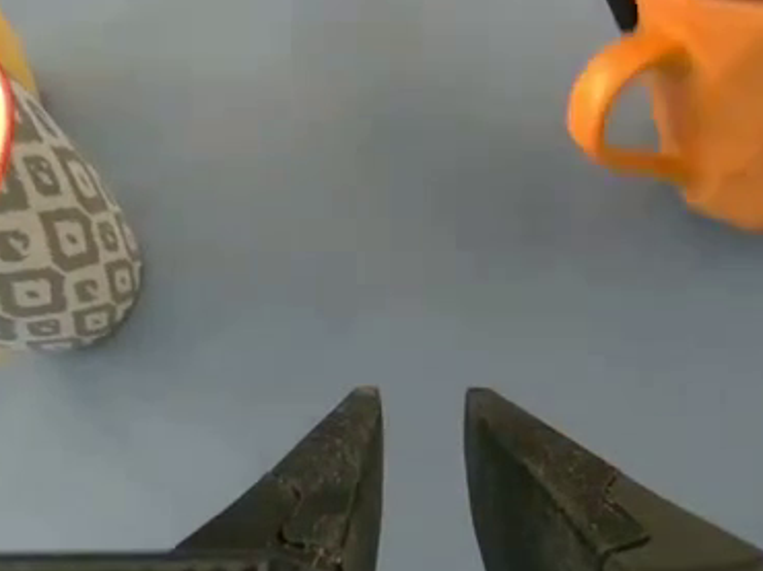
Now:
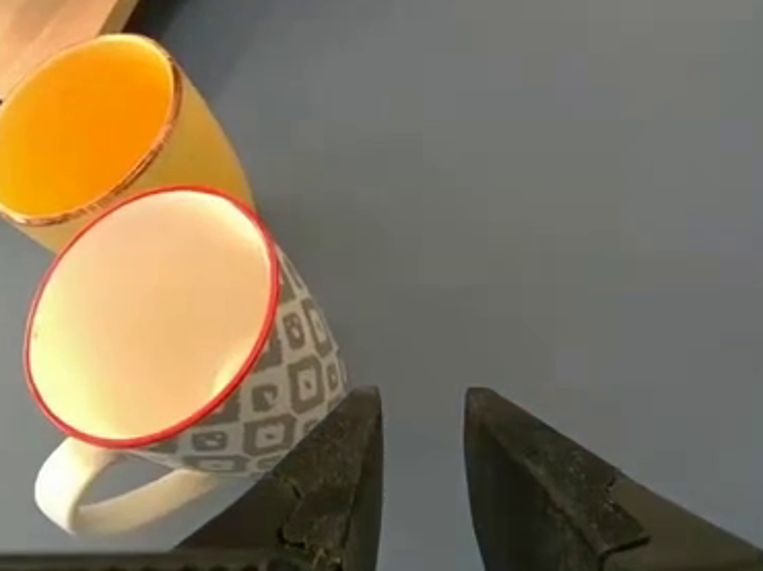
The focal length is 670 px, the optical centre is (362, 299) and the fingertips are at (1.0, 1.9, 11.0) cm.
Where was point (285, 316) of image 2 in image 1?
[27, 157]
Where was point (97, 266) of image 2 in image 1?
out of view
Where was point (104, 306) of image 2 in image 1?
out of view
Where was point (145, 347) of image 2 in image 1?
out of view
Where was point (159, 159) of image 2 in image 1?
out of view
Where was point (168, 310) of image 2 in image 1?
out of view
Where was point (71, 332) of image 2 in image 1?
out of view
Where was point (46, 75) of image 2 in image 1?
out of view
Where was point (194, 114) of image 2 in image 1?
out of view
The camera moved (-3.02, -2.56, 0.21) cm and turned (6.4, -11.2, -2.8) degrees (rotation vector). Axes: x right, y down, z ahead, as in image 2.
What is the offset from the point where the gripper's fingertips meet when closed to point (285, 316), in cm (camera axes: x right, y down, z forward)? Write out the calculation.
Same point in image 1: (27, 157)
Lens distortion: small
Without the rotation = (27, 157) rotated by (-6.4, 11.2, 2.8) degrees = (187, 229)
Disparity in x = 187 - 285 = -98 px
Pixels from centre = 187 - 362 = -175 px
Depth = (focal length × move right - pixels from centre × move ahead) / disparity = (670 × (-3.02) - (-175) × 0.21) / (-98) = (-2023.4 - (-36.75)) / (-98) = -1986.65 / (-98) = 20.3 cm
Right of the camera = (x - centre x) × depth / focal length = (285 - 362) × 20.3 / 670 = -2.3 cm
Down from the camera = (y - centre y) × depth / focal length = (316 - 299) × 20.3 / 670 = 0.5 cm
From the fingertips = (right, down, depth) - fingertips = (-2.3, 0.5, 20.3) - (1.0, 1.9, 11.0) = (-3.3, -1.4, 9.3) cm
Between the fingers? no
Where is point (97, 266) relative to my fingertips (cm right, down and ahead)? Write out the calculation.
Same point in image 1: out of view, so can't triangulate
Depth by eye ≈ 21.6 cm
Right of the camera = (x - centre x) × depth / focal length = (97 - 362) × 21.6 / 670 = -8.5 cm
Down from the camera = (y - centre y) × depth / focal length = (266 - 299) × 21.6 / 670 = -1.1 cm
From the fingertips = (right, down, depth) - fingertips = (-8.5, -1.1, 21.6) - (1.0, 1.9, 11.0) = (-9.5, -3.0, 10.6) cm
Between the fingers? no
